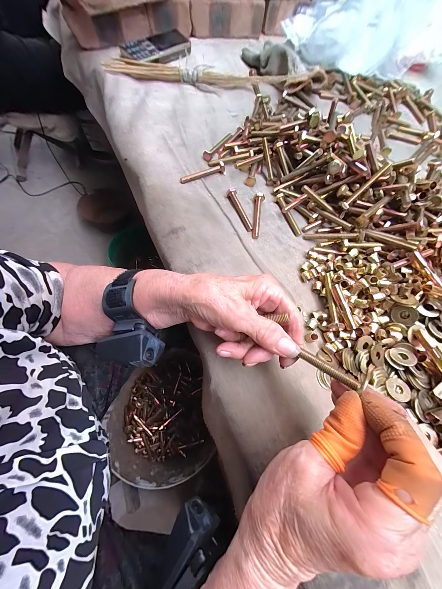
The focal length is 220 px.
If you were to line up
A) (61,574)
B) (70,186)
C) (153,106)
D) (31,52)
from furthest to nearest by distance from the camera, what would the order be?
(70,186) → (31,52) → (153,106) → (61,574)

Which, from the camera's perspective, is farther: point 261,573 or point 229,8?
point 229,8

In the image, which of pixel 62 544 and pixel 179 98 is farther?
pixel 179 98

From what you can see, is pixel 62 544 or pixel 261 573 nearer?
pixel 261 573

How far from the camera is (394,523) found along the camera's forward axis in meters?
0.09

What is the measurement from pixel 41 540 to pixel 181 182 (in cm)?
37.3

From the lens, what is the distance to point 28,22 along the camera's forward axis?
0.58 meters

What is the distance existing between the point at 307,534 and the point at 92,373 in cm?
29.1

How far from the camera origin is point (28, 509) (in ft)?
0.55

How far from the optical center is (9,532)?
0.15 meters

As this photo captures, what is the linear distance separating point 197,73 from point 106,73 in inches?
6.04

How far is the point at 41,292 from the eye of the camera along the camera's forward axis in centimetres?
22.2

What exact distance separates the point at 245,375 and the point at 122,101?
459 mm

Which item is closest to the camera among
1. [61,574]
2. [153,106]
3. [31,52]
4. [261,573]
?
[261,573]

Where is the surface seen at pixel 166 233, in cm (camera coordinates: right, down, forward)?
(-6.8, -7.7, 27.4)

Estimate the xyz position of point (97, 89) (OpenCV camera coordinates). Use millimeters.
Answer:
(-213, -354, 375)

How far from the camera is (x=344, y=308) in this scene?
0.739 ft

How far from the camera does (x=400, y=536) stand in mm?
90

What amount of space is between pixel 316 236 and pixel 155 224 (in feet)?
0.69

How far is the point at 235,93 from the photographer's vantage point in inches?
15.06

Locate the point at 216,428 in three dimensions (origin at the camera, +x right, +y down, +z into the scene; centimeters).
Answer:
(-0.5, 15.6, 25.1)

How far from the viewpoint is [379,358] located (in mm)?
219

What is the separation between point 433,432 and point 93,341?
1.185 feet
